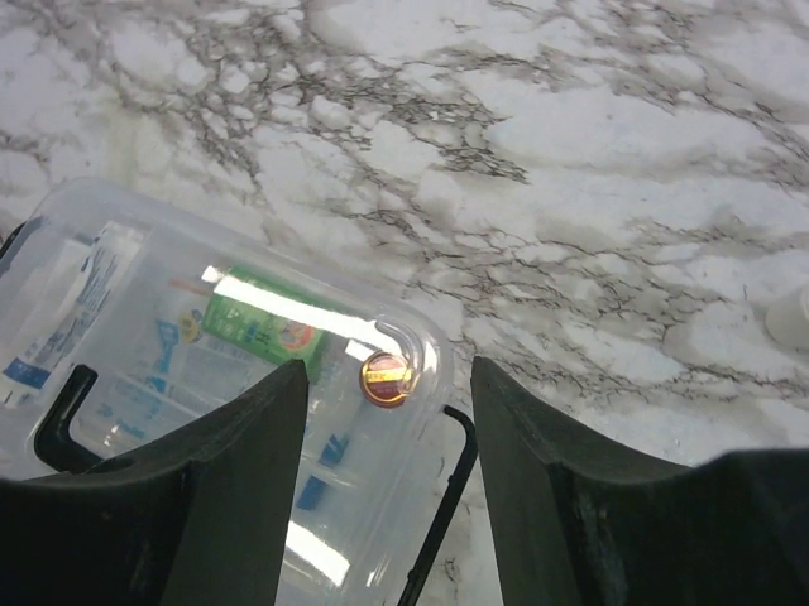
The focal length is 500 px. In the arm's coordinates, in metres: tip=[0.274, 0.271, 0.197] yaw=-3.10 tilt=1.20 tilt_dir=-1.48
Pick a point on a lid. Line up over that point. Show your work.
Lid: pixel (124, 287)
Where the gripper would land: (408, 396)
Error right in the picture ~ -0.133 m
Error up in the picture ~ 0.055 m
Picture right, in the arm's axes = (cos(yaw), sin(yaw)) = (cos(-3.10), sin(-3.10)) = (-0.999, -0.042)
Picture up, in the arm's axes = (-sin(yaw), cos(yaw)) = (0.042, -0.999)
Move = error right * picture right + error up * picture up = -0.133 * (-0.999, -0.042) + 0.055 * (0.042, -0.999) = (0.135, -0.049) m
New position = tip + move = (0.274, 0.271) + (0.135, -0.049) = (0.409, 0.222) m
Distance to move = sqrt(0.135**2 + (-0.049)**2) = 0.144 m
Lined up before moving (within 0.02 m)? 0.144 >= 0.02, so no
